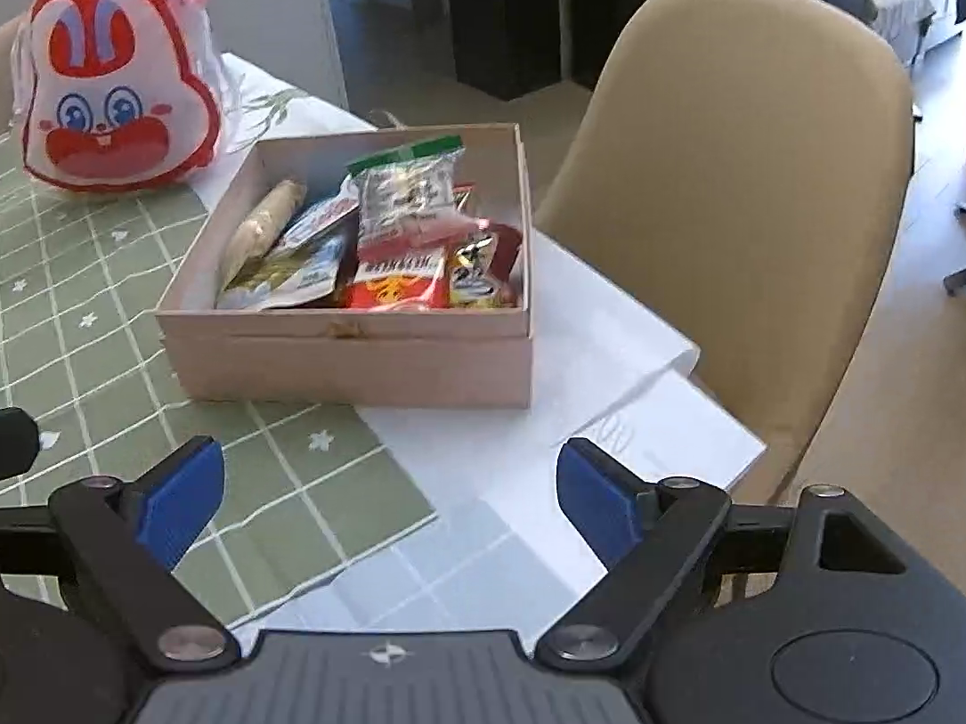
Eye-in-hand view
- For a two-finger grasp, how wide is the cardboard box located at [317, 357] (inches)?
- About 8.4 in, judging by the image.
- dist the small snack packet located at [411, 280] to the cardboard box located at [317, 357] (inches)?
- Best guess: 2.7 in.
